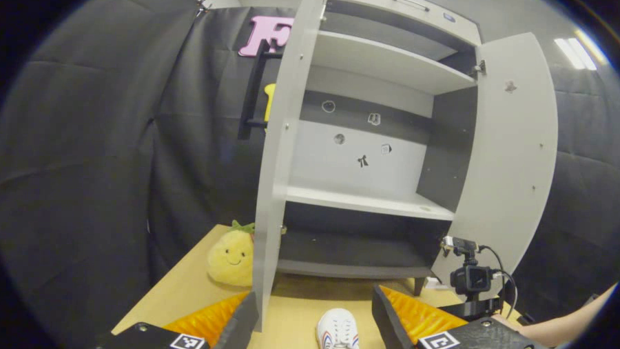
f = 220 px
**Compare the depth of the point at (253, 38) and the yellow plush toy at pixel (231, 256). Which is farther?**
The point at (253, 38) is further.

